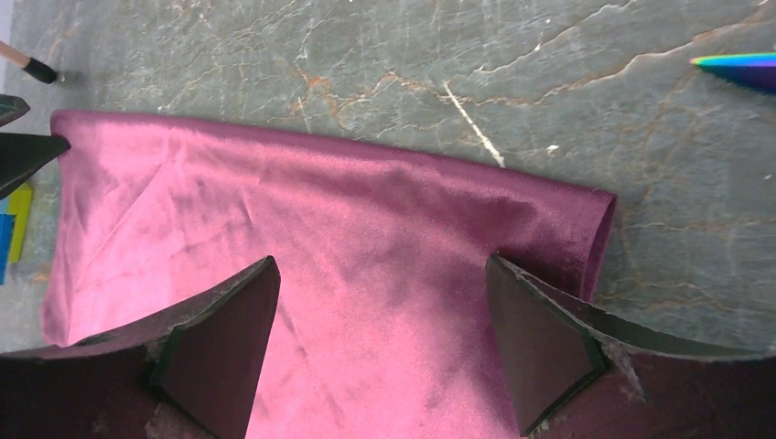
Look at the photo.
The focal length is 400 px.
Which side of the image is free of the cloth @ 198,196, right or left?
right

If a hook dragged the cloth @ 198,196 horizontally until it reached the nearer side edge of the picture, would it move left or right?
left

